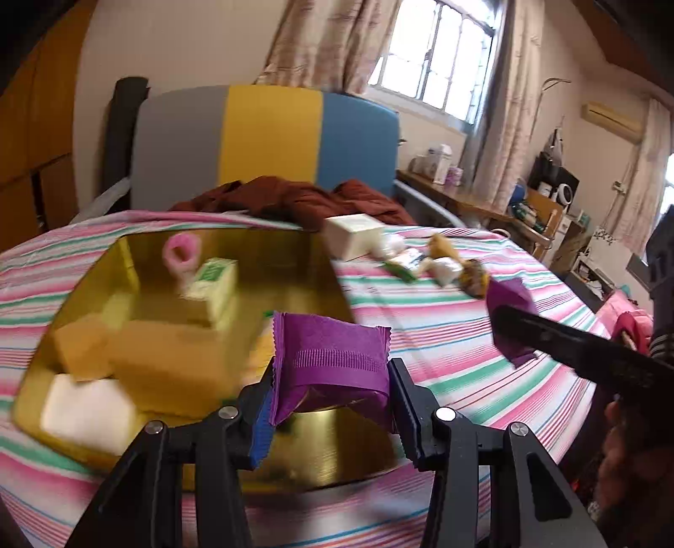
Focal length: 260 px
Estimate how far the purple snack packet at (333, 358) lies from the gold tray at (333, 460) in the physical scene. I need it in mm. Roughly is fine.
109
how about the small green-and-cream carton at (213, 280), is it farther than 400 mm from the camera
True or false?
false
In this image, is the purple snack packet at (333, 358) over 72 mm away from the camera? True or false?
true
